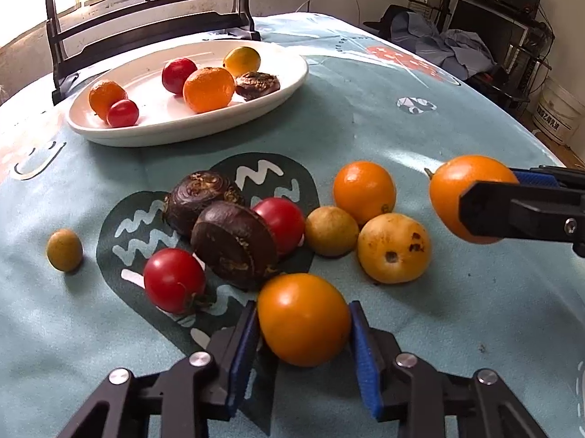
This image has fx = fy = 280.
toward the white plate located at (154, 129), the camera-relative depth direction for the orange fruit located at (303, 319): farther
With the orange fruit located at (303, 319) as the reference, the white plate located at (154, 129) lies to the left in the picture.
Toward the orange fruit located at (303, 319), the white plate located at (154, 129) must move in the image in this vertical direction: down.
